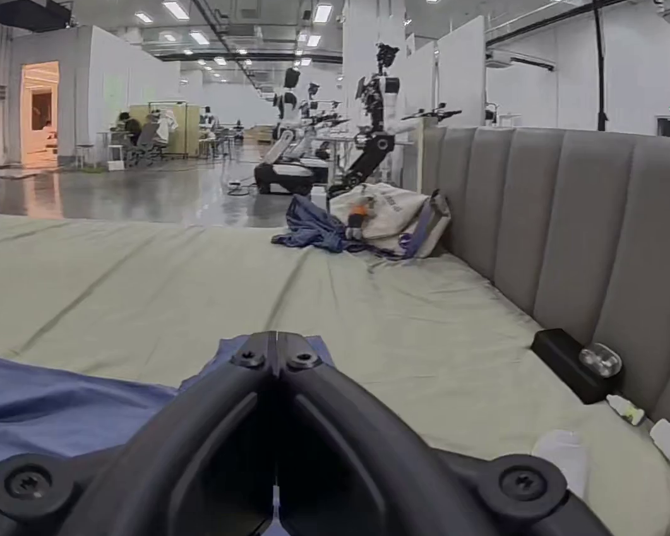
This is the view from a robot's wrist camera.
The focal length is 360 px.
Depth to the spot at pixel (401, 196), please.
105 cm.
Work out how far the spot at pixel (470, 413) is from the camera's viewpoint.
43 cm.
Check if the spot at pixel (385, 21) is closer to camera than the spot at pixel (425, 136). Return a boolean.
False
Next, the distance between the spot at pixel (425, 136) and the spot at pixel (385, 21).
563 cm.
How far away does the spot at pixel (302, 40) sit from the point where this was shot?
679 cm.
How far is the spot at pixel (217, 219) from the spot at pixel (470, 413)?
315 cm.
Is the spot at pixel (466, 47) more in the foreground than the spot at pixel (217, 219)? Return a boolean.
True
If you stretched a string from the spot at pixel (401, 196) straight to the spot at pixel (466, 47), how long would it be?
232 cm.
